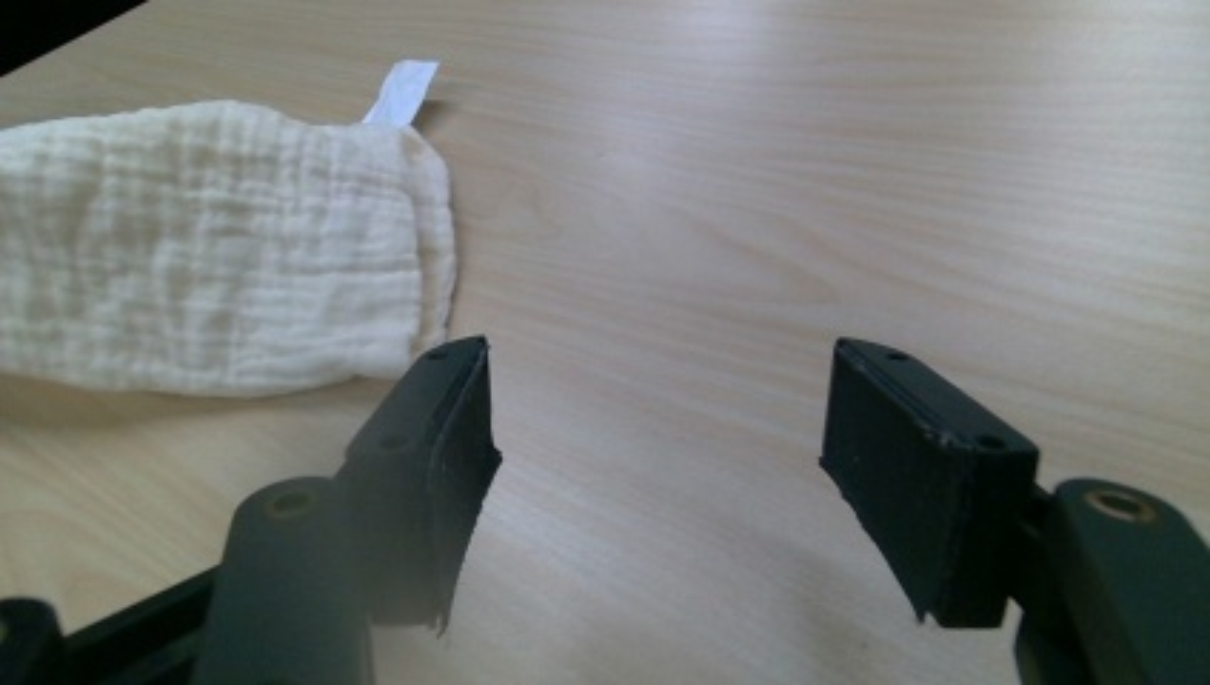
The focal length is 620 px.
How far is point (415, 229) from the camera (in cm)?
21.9
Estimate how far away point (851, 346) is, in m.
0.10
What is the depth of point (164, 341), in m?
0.19
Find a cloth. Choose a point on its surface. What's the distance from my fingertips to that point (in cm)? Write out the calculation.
Where the fingertips would meet: at (653, 378), depth ≈ 11.2 cm
Cloth: at (215, 264), depth ≈ 19.3 cm
Forward = object depth - fingertip depth = 19.3 - 11.2 = 8.1 cm
Right of the fingertips ≈ -13.0 cm
Down from the fingertips ≈ -3.1 cm
Distance = √(forward² + right² + down²) = √(8.1² + (-13.0)² + (-3.1)²) = 15.6 cm
